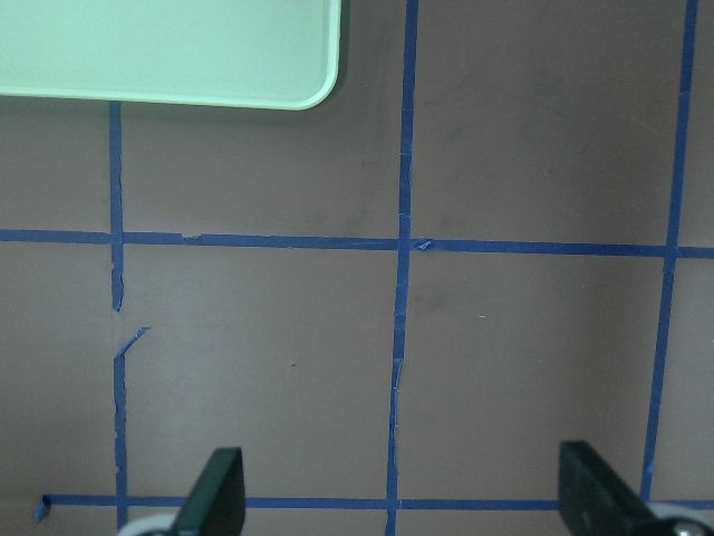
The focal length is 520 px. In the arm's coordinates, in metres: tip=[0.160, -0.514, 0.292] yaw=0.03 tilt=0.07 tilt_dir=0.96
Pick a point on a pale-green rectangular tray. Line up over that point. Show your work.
Pale-green rectangular tray: at (219, 53)
Spot straight below the gripper: (363, 319)
Offset right in the picture ~ -0.112 m
Offset up in the picture ~ 0.222 m
Picture right, in the arm's axes = (cos(yaw), sin(yaw)) = (cos(0.03), sin(0.03)) = (1.000, 0.030)
Picture up, in the arm's axes = (-sin(yaw), cos(yaw)) = (-0.030, 1.000)
Move = offset right * picture right + offset up * picture up = -0.112 * (1.000, 0.030) + 0.222 * (-0.030, 1.000) = (-0.119, 0.219) m
New position = tip + move = (0.160, -0.514) + (-0.119, 0.219) = (0.041, -0.295) m
Distance to move = sqrt((-0.119)**2 + 0.219**2) = 0.249 m
Lined up already (within 0.02 m)? 0.249 >= 0.02, so no
